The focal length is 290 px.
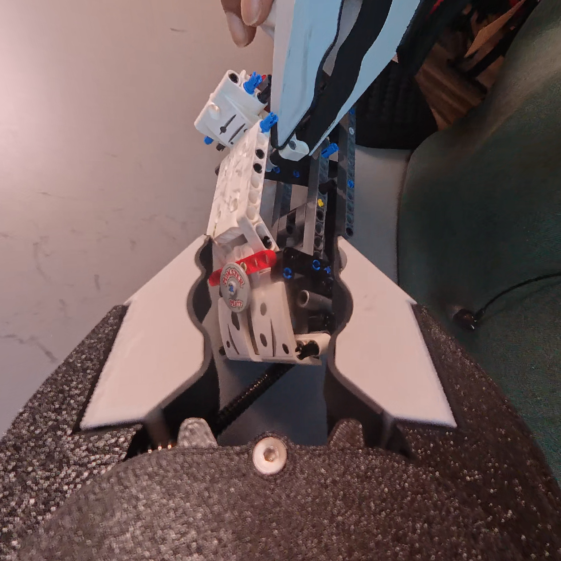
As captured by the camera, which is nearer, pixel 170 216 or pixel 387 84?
pixel 170 216

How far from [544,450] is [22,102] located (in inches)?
13.54

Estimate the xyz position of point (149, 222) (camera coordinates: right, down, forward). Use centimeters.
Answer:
(-7.8, -3.5, 17.2)

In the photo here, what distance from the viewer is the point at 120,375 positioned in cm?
7.1

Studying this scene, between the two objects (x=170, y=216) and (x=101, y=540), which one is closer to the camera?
(x=101, y=540)

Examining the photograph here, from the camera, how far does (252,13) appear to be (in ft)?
0.39

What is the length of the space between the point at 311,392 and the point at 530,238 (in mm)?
165

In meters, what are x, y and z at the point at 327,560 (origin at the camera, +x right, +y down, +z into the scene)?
(0.007, 0.039, 0.043)

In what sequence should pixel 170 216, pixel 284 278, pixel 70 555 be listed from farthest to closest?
pixel 170 216 > pixel 284 278 > pixel 70 555

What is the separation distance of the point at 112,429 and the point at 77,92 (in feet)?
0.69

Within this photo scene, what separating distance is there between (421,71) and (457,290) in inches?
115.34

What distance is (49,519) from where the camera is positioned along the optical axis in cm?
4.6

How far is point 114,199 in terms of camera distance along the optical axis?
16.7 cm

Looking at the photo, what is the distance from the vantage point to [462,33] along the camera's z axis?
2922 mm

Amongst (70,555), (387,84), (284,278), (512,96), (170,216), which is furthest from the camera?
(387,84)

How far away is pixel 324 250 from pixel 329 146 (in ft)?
0.20

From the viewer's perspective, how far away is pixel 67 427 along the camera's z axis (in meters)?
0.06

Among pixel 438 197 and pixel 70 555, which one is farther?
pixel 438 197

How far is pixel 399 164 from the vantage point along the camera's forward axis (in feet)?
1.06

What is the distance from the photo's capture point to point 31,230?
143mm

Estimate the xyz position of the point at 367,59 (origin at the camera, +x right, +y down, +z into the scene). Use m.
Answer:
(0.041, -0.106, 0.136)

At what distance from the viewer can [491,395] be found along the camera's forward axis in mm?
68

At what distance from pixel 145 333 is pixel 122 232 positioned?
0.10 meters
